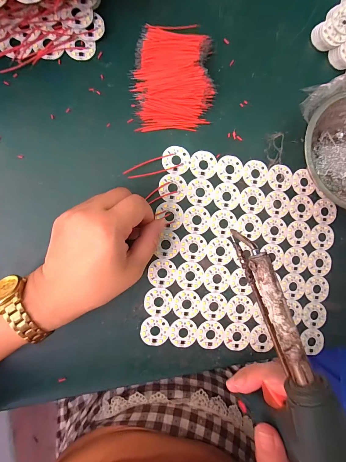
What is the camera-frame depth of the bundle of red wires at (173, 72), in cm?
25.5
